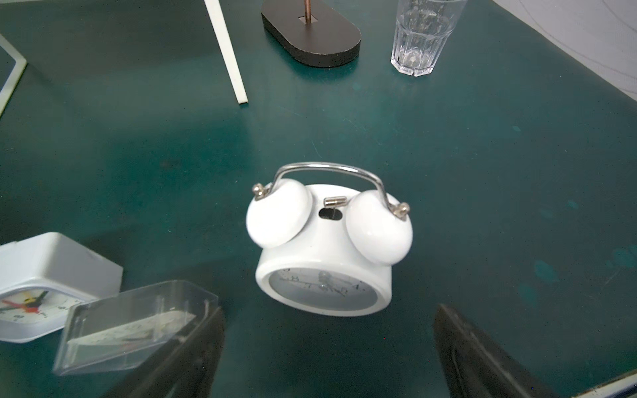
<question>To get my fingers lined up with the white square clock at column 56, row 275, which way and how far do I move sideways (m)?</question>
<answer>About 0.160 m to the left.</answer>
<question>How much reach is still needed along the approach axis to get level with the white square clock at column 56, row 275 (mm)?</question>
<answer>Estimated 34 mm.</answer>
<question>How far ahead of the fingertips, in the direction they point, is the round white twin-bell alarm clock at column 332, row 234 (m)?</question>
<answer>Roughly 0.025 m.</answer>
